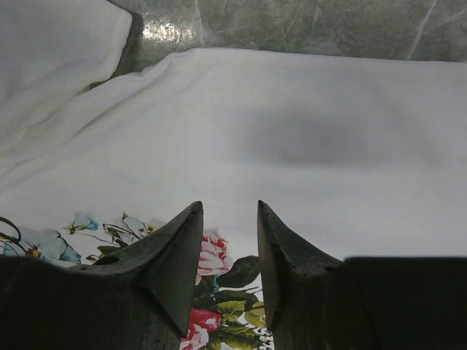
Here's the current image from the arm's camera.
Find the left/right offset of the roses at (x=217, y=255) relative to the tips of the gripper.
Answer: 0.013 metres to the left
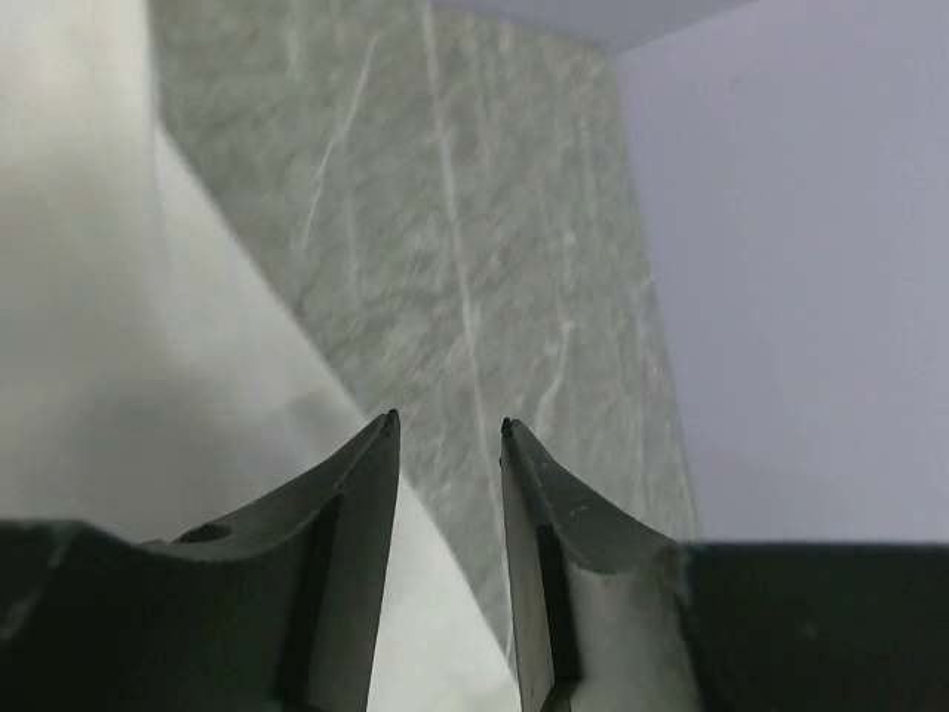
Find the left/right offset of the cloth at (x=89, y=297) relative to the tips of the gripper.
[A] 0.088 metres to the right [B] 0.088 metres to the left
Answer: [B] 0.088 metres to the left
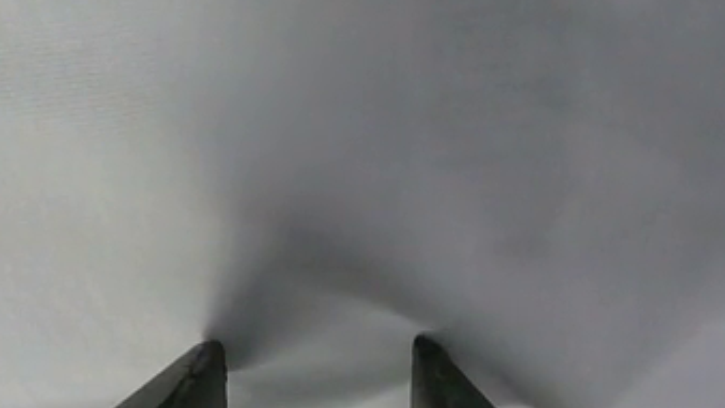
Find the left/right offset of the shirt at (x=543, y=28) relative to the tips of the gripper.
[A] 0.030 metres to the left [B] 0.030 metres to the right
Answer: [B] 0.030 metres to the right
